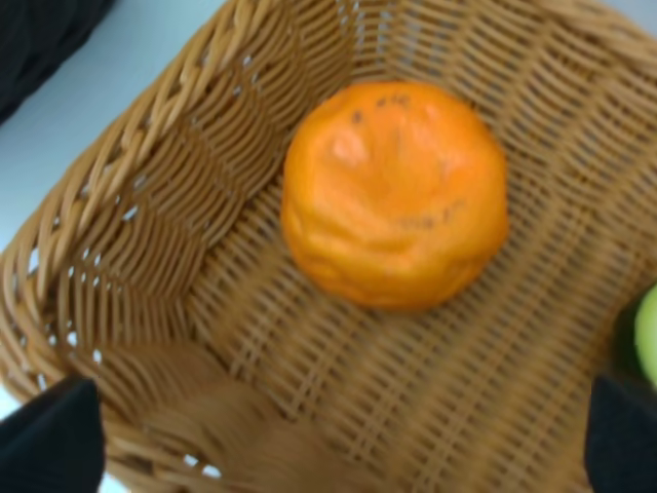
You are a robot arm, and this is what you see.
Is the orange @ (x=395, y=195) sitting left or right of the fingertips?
Confirmed: right.
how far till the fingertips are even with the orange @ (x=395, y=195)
0.063 metres from the fingertips.
